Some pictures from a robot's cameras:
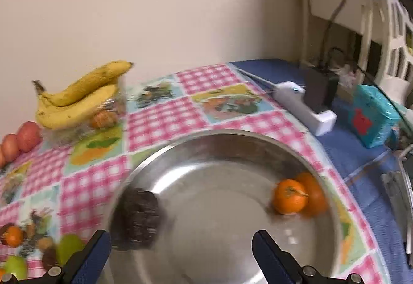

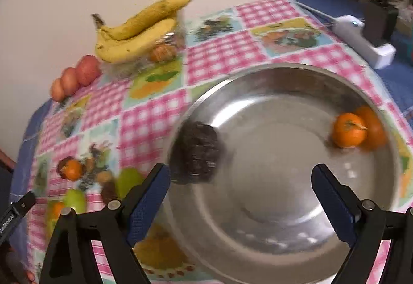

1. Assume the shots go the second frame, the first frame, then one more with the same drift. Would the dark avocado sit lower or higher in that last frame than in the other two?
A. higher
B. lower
B.
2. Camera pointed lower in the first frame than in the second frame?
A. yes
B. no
B.
